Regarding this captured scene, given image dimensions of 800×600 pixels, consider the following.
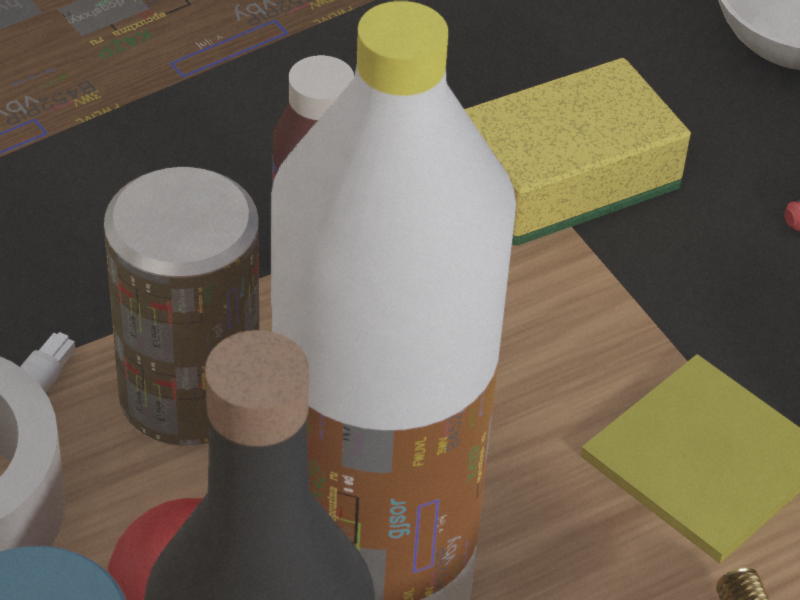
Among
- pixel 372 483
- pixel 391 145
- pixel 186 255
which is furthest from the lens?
pixel 186 255

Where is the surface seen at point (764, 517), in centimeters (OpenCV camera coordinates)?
(16.4, 9.8, 95.4)

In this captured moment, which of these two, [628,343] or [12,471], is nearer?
[12,471]

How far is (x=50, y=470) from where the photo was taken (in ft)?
2.975

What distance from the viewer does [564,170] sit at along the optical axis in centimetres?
105.4

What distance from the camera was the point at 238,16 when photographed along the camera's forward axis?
265.0 centimetres

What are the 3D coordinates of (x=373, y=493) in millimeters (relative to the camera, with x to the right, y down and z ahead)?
(-10, 75, 816)

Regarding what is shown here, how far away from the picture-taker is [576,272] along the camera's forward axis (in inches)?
41.83

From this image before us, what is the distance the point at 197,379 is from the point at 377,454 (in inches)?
6.39

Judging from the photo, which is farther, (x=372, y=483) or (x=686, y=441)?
(x=686, y=441)

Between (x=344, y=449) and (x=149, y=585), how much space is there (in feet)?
0.420

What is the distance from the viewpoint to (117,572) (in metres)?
0.866

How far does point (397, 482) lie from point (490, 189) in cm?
13.3

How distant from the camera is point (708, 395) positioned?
1001 millimetres

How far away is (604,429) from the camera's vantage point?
0.985 meters

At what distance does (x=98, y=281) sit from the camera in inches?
41.14

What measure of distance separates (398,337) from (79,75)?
187.5 centimetres

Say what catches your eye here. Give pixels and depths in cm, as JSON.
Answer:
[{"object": "sponge", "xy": [583, 147], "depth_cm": 106.6}, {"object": "tile", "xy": [702, 457], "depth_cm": 97.6}]
